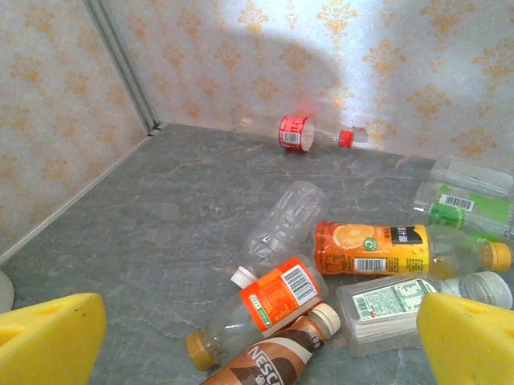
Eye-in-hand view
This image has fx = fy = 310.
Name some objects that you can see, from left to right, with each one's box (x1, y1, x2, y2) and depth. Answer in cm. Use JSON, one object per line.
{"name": "clear plastic bottle", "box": [186, 255, 328, 371], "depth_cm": 32.0}
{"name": "brown Nescafe bottle", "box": [202, 303, 341, 385], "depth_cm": 28.5}
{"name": "clear plastic bottle", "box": [231, 181, 328, 288], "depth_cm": 38.7}
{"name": "clear plastic bottle", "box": [236, 115, 368, 152], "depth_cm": 56.1}
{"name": "clear bottle orange label", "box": [239, 257, 320, 337], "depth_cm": 32.7}
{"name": "clear plastic bottle", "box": [314, 221, 512, 278], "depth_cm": 33.1}
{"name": "clear bottle orange label", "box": [314, 221, 429, 275], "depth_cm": 35.6}
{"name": "clear plastic bottle", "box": [337, 272, 512, 356], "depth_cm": 29.0}
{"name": "clear plastic bottle", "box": [410, 182, 514, 241], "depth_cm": 35.0}
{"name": "clear plastic container", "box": [430, 156, 514, 199], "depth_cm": 40.9}

